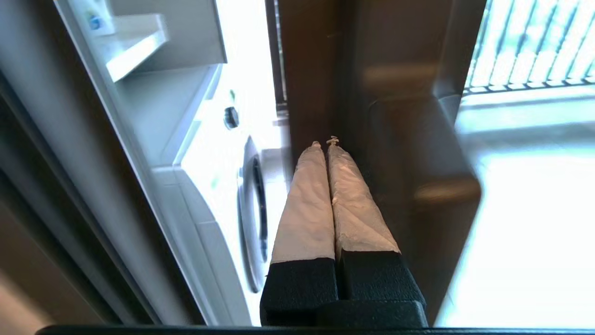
**Question:** Point <207, 96>: less than 200 cm from camera?
**Answer:** Yes.

**Question:** Point <228, 184>: less than 30 cm from camera?
**Answer:** No.

**Question:** the depth at point <228, 284>? Answer in a sentence.
**Answer:** It's about 67.7 cm away.

**Question:** Which is the more distant of point <228, 177> and point <149, 35>? Tell me briefly.
**Answer:** point <149, 35>

**Question:** Estimate the distance from the camera to point <237, 286>. Answer in a sentence.
**Answer:** Its depth is about 68.4 cm.

